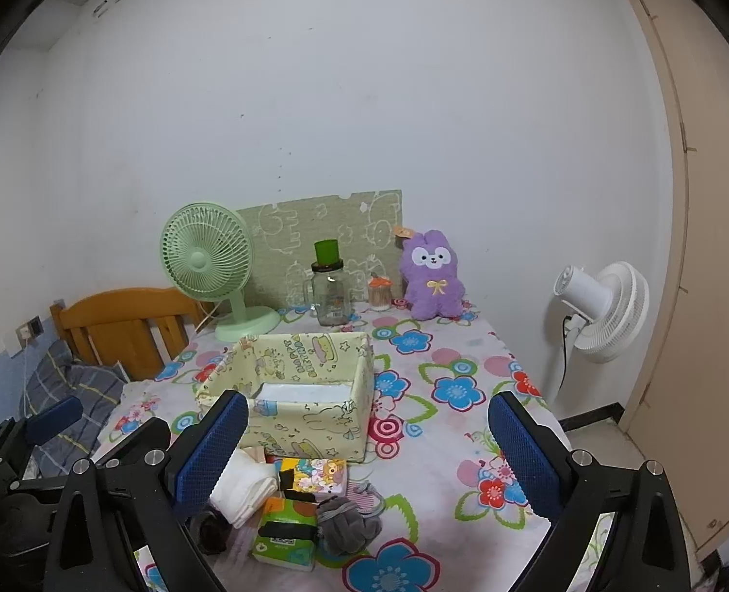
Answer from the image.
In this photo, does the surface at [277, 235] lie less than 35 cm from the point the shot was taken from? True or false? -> False.
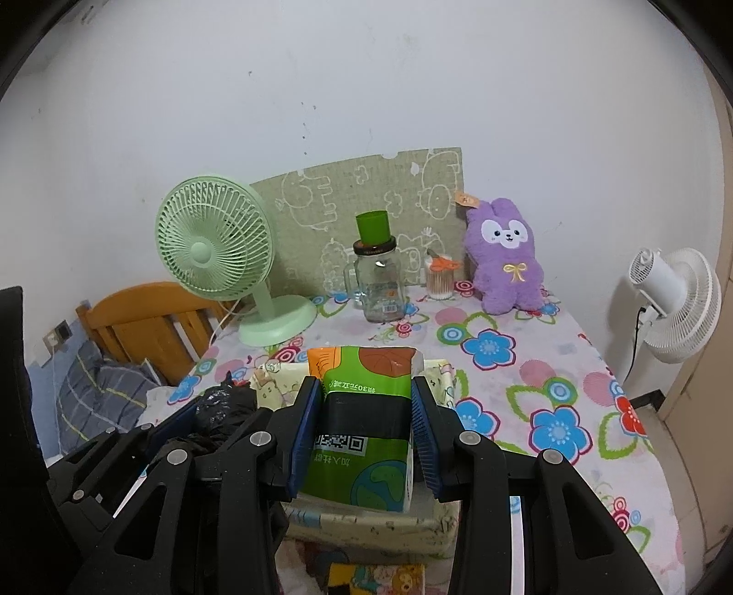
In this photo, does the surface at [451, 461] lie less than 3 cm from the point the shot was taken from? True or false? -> False.
